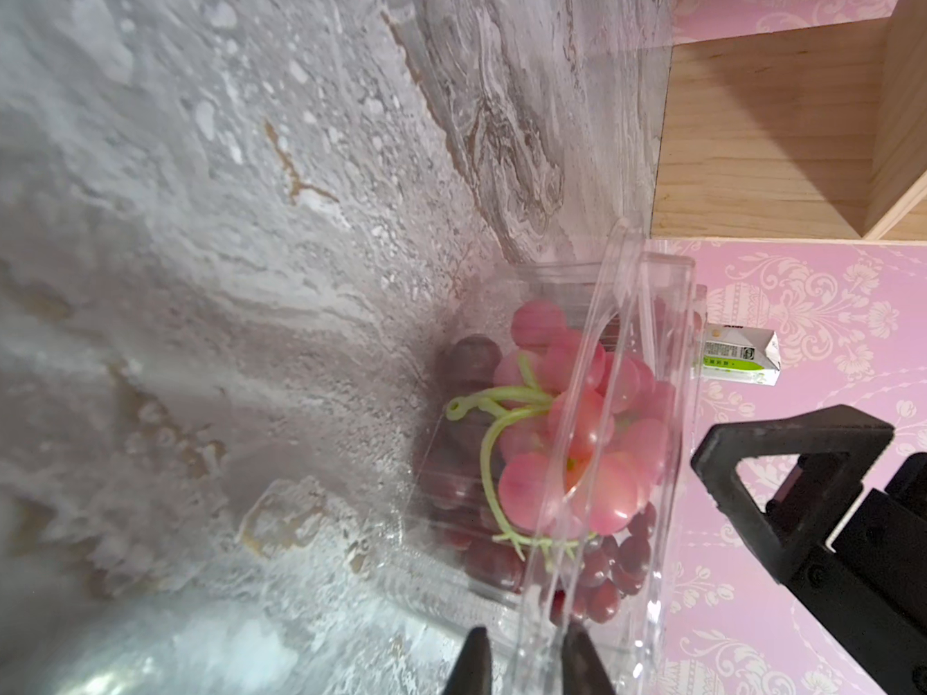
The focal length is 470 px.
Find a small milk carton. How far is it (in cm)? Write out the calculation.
Position in the image: (739, 353)
Edge pixels: (739, 380), (745, 327)
Size in pixels = sqrt((745 - 739)**2 + (380 - 327)**2) = 53 px
Actual size ~ 5.1 cm
Distance = focal length * actual size / size in pixels = 470 * 5.1 / 53 = 45.2 cm
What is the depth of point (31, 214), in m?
0.060
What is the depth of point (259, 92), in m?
0.087
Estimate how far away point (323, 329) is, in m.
0.107
